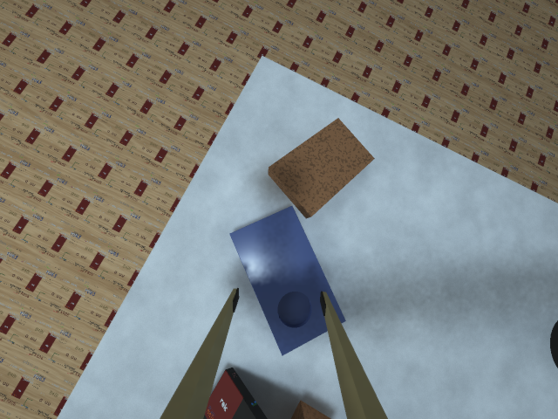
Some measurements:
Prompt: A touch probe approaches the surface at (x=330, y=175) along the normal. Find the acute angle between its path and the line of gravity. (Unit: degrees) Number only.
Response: 13

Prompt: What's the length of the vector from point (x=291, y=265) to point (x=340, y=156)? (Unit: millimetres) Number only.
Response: 152

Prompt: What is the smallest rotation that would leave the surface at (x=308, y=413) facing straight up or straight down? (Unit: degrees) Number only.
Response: 90

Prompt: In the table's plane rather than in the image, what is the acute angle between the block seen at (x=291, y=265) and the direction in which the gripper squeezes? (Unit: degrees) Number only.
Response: 63

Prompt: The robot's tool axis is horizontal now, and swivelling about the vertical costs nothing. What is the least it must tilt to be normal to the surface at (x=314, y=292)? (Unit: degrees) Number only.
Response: 90

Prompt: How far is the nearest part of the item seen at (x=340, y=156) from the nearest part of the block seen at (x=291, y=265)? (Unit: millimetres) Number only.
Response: 7

